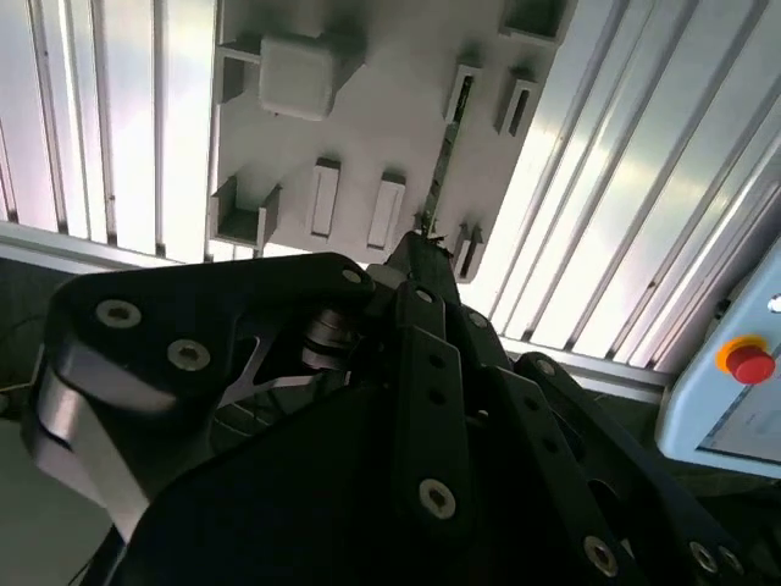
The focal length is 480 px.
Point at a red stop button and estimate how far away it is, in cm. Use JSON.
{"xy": [749, 363], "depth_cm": 35.3}
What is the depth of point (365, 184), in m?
0.350
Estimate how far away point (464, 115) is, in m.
0.299
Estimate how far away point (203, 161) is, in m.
0.354
